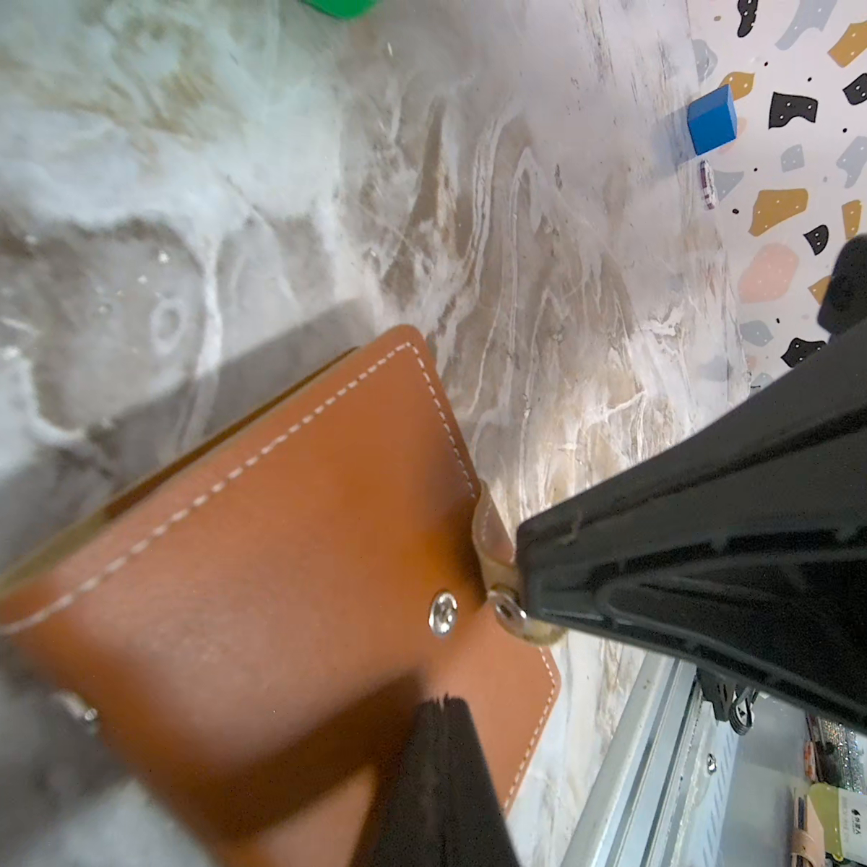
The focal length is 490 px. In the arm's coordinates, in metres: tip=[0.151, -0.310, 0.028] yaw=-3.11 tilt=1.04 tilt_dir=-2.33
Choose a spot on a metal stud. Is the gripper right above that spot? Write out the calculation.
Metal stud: at (443, 613)
Spot straight below the gripper: (381, 708)
Error right in the image ≈ 0.002 m
Error up in the image ≈ 0.020 m
Image right, in the arm's axes = (cos(yaw), sin(yaw)) = (cos(-3.11), sin(-3.11)) = (-1.000, -0.032)
Image up, in the arm's axes = (-sin(yaw), cos(yaw)) = (0.032, -1.000)
Move = error right × image right + error up × image up = 0.002 × (-1.000, -0.032) + 0.020 × (0.032, -1.000) = (-0.001, -0.020) m
New position = tip + move = (0.151, -0.310) + (-0.001, -0.020) = (0.150, -0.330) m
Length of the move = √((-0.001)² + (-0.020)²) = 0.02002 m
Lined up (within 0.02 m)? 0.02002 ≥ 0.02, so no
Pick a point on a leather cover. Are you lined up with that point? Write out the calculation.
Leather cover: at (282, 571)
Spot straight below the gripper: (381, 708)
Error right in the image ≈ -0.035 m
Error up in the image ≈ 0.029 m
Image right, in the arm's axes = (cos(yaw), sin(yaw)) = (cos(-3.11), sin(-3.11)) = (-1.000, -0.032)
Image up, in the arm's axes = (-sin(yaw), cos(yaw)) = (0.032, -1.000)
Move = error right × image right + error up × image up = -0.035 × (-1.000, -0.032) + 0.029 × (0.032, -1.000) = (0.036, -0.028) m
New position = tip + move = (0.151, -0.310) + (0.036, -0.028) = (0.187, -0.338) m
Length of the move = √(0.036² + (-0.028)²) = 0.046 m
Lined up (within 0.02 m)? 0.046 ≥ 0.02, so no
